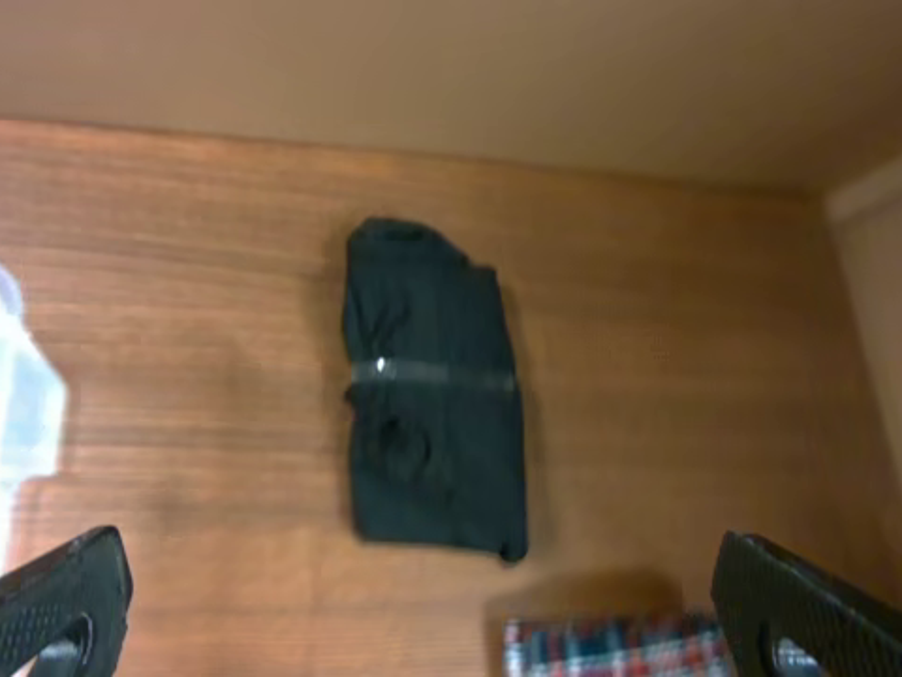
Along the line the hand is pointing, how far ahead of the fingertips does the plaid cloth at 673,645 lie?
191 mm.
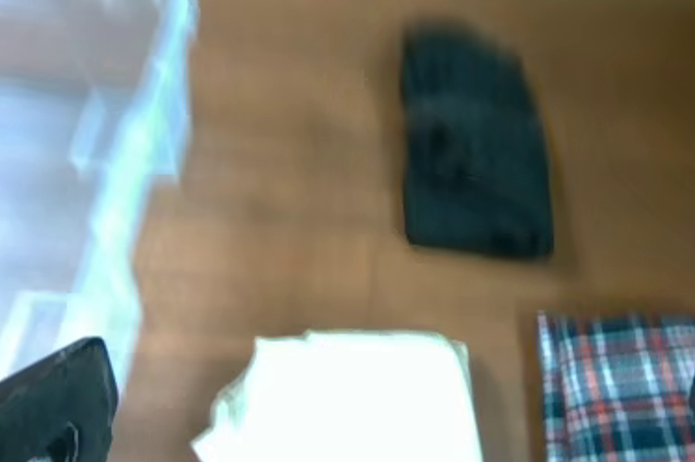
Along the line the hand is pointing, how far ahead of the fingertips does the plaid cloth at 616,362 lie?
234 mm.
